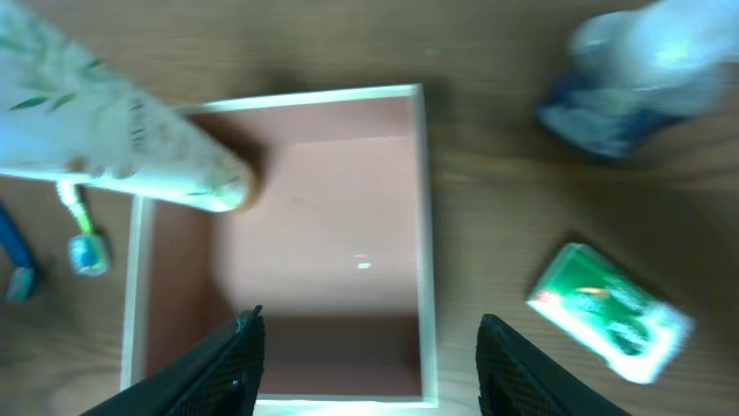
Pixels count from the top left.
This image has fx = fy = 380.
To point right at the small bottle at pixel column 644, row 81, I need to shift 14.9 centimeters to the right and 4.9 centimeters up.
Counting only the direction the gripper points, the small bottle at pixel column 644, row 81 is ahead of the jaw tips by 13.9 centimeters.
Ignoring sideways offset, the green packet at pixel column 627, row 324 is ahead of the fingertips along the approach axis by 12.6 centimeters.
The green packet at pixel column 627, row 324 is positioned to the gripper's right.
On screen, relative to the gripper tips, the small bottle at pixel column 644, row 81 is higher.
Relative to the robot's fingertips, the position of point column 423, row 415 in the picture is lower.
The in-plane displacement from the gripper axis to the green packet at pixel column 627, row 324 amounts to 17.7 centimeters to the right and 10.6 centimeters down.
